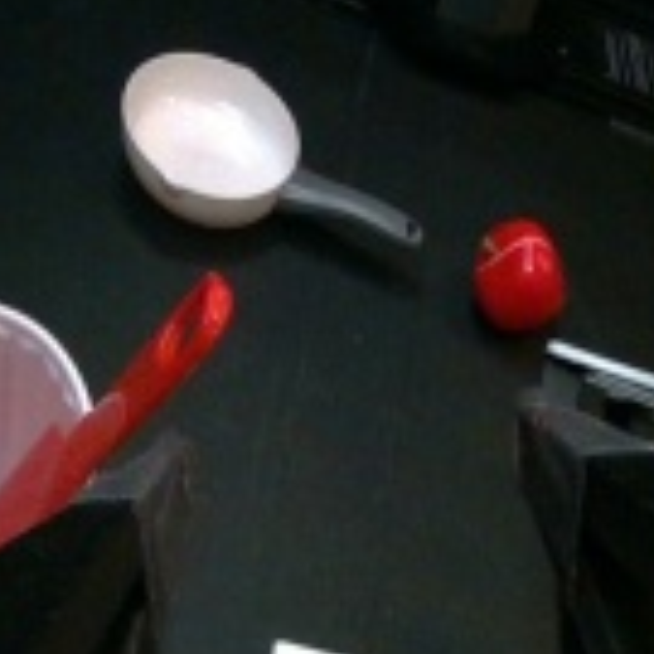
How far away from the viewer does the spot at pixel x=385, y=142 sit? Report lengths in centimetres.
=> ~59.5 cm
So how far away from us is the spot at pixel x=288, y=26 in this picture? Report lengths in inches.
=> ~25.9 in
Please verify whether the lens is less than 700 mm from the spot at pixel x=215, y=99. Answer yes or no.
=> Yes
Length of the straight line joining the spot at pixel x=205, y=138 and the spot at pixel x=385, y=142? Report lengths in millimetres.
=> ~142 mm
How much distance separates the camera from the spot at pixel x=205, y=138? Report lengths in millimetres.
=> ~538 mm
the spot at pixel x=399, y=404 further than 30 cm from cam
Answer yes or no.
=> Yes
